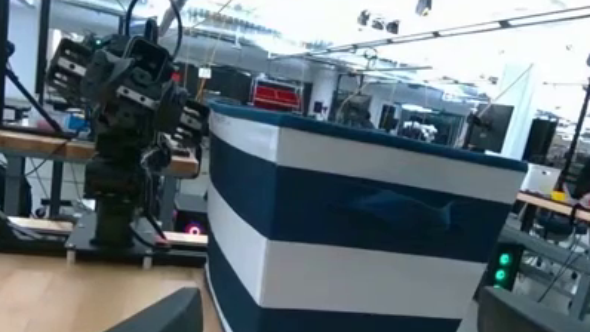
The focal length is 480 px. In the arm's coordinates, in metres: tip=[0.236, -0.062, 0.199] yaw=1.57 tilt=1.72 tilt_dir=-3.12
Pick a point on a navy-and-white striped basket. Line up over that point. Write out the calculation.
Navy-and-white striped basket: pixel (347, 260)
Where the gripper would land: below the picture
Gap right in the picture: about 0.043 m
Gap up in the picture: about 0.313 m
Picture right, in the arm's axes = (cos(yaw), sin(yaw)) = (cos(1.57), sin(1.57)) = (0.001, 1.000)
Picture up, in the arm's axes = (-sin(yaw), cos(yaw)) = (-1.000, 0.001)
Move = gap right * picture right + gap up * picture up = 0.043 * (0.001, 1.000) + 0.313 * (-1.000, 0.001) = (-0.313, 0.043) m
New position = tip + move = (0.236, -0.062) + (-0.313, 0.043) = (-0.077, -0.019) m
Distance to move = sqrt((-0.313)^2 + 0.043^2) = 0.316 m
Lined up before the move (within 0.02 m)? 0.316 >= 0.02, so no
